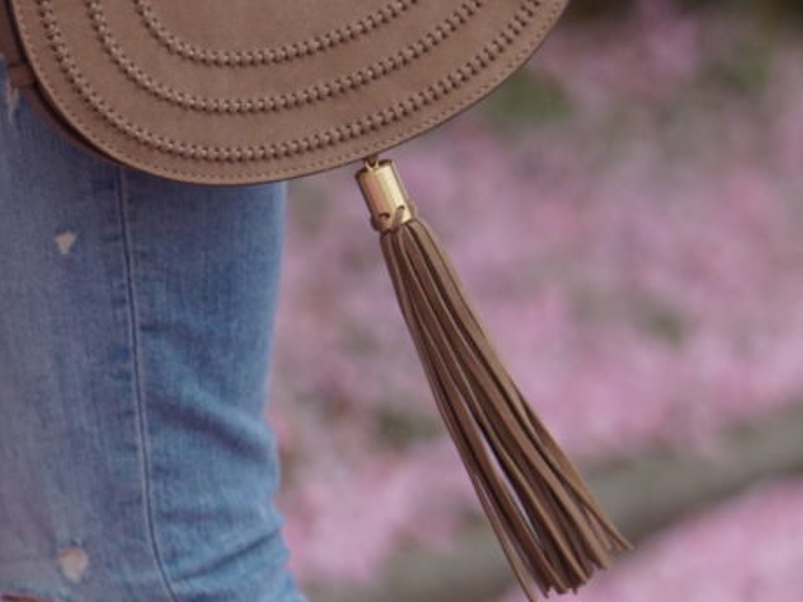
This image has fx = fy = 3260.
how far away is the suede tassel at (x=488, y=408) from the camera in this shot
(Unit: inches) About 48.9 in
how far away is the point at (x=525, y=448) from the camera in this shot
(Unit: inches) About 48.8 in
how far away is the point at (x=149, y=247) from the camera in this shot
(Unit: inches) About 49.7 in
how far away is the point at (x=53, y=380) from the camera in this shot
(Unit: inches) About 50.0 in
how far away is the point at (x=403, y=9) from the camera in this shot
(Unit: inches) About 49.1 in
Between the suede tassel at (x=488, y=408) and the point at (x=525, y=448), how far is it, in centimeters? About 2.1 cm
